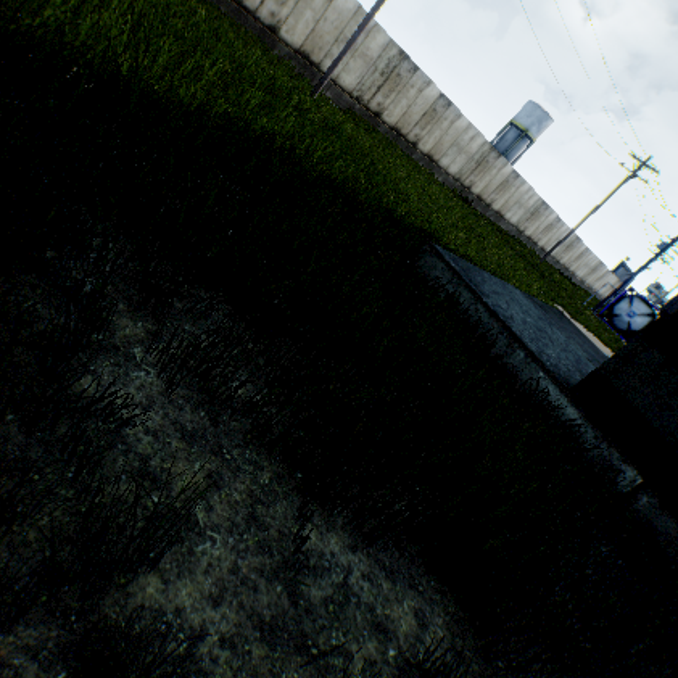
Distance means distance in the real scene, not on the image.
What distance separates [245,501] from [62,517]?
922 millimetres

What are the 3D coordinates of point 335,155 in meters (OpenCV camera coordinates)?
(-0.08, -4.09, 11.09)

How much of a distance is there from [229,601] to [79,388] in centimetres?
120

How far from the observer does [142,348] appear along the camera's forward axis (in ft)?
9.90

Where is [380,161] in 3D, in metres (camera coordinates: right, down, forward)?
(1.36, -5.86, 16.51)

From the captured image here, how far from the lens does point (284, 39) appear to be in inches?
747

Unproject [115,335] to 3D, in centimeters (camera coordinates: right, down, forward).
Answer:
(-128, -3, 294)

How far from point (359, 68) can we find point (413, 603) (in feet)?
75.4

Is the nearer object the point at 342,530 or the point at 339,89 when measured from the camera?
the point at 342,530

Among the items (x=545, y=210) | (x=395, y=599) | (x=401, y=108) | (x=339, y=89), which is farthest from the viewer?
(x=545, y=210)

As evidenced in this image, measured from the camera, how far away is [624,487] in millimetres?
6467

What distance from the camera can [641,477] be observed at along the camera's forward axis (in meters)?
6.36

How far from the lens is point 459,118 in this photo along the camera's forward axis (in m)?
27.5

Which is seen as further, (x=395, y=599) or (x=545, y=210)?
(x=545, y=210)

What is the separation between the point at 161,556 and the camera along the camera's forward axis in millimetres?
2115

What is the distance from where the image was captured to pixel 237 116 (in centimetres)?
665

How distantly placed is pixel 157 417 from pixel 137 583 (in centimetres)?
86

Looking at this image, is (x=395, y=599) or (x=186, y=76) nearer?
(x=395, y=599)

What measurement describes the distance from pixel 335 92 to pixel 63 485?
2302cm

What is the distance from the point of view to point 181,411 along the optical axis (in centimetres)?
288

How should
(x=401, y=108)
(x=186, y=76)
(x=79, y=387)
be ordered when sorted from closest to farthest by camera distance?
1. (x=79, y=387)
2. (x=186, y=76)
3. (x=401, y=108)

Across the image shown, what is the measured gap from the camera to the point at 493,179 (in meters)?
33.8

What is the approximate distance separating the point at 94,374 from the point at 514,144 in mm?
69474
